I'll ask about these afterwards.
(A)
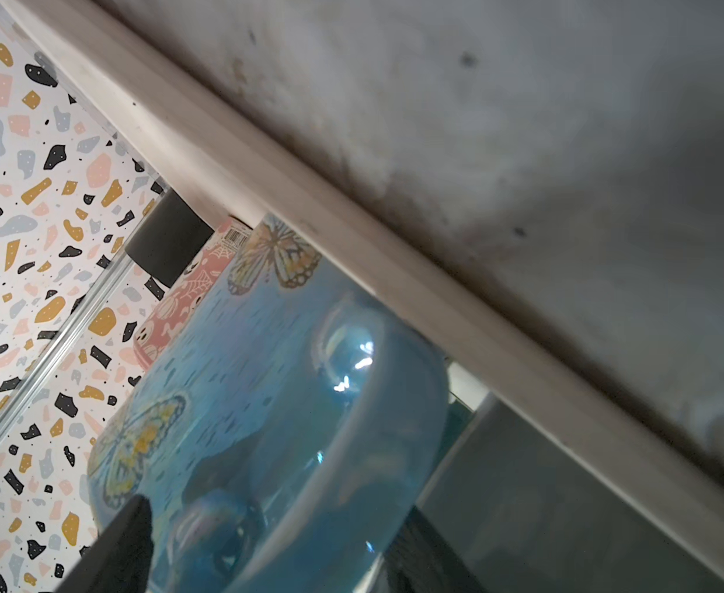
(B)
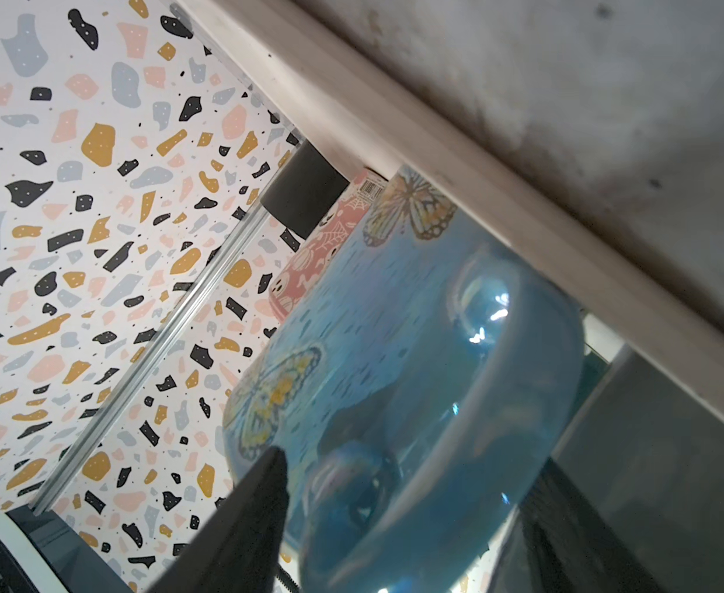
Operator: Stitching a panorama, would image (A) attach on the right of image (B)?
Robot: yes
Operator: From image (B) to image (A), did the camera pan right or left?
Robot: right
